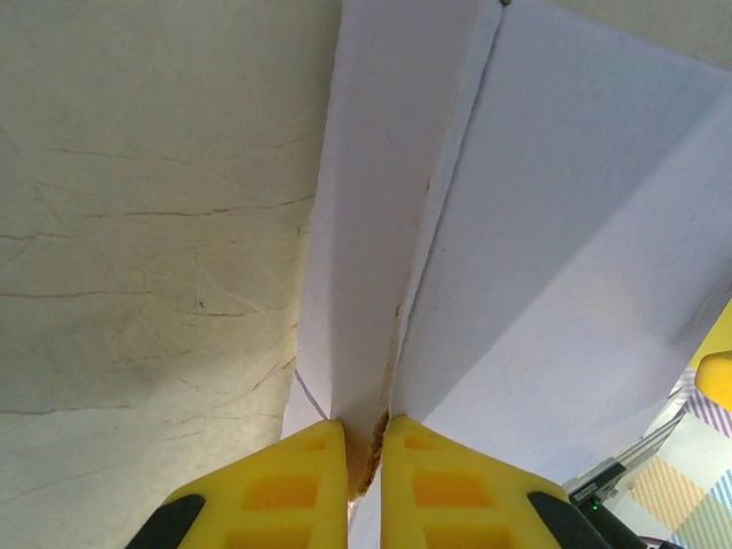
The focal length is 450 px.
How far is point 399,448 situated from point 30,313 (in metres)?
0.064

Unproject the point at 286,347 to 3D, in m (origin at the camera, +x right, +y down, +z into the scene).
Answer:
(-0.017, 0.017, 0.107)

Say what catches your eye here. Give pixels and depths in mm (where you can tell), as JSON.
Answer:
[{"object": "paper box", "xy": [550, 263]}, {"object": "table", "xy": [149, 229], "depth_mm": 75}]

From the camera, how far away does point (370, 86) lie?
0.238ft

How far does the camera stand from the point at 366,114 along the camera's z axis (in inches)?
2.92

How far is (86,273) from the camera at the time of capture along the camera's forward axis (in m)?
0.073

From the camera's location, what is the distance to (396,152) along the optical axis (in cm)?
7.2

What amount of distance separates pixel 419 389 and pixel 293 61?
0.068 metres

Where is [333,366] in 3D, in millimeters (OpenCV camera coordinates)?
(-6, 19, 96)

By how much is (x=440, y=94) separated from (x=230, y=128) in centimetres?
3.5

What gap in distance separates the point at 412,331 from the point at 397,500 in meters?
0.030

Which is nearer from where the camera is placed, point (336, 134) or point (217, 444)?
point (336, 134)

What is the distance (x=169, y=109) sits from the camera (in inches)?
2.66

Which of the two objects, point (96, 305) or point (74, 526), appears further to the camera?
point (74, 526)

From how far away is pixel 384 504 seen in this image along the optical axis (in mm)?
62

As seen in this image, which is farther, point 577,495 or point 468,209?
point 577,495

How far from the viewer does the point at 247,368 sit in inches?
4.08

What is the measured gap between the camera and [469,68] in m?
0.063
